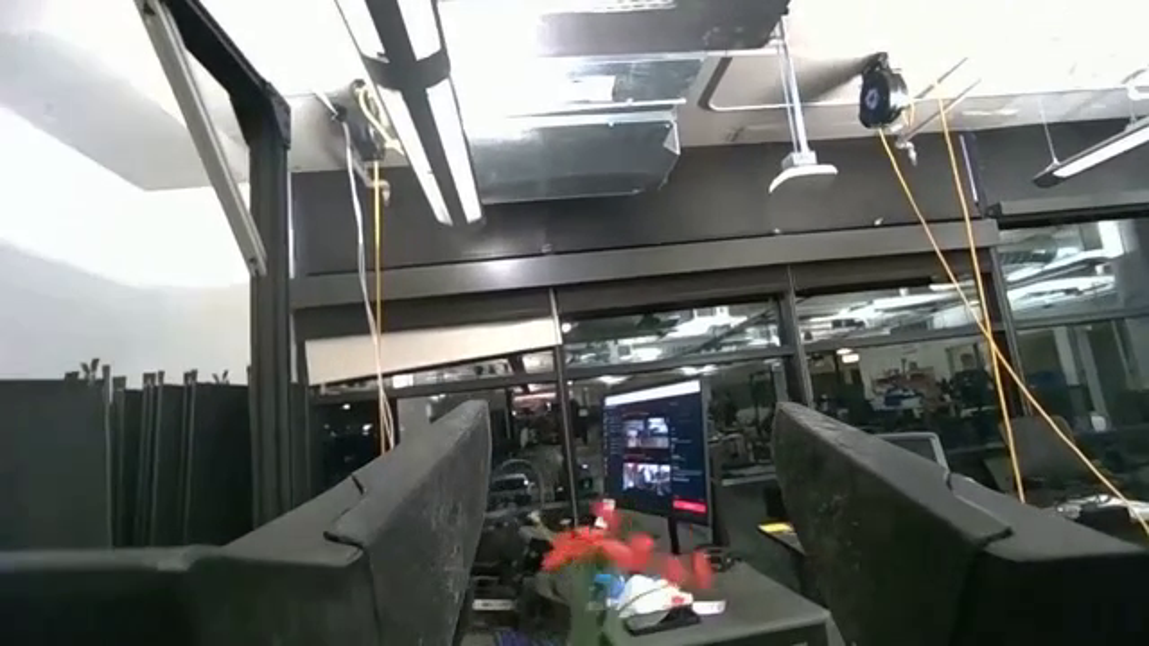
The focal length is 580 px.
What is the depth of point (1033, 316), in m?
4.12
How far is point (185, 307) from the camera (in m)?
2.71
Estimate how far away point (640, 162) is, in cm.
316.2
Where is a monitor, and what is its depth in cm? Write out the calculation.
Position in the image: (656, 415)
Edge pixels: (652, 388), (658, 513)
Size in the image = √((658 − 652)² + (513 − 388)²) = 125 px
Real size ≈ 29.9 cm
Depth = focal length × real size ÷ size in the image = 580 × 29.9 ÷ 125 = 138.7 cm
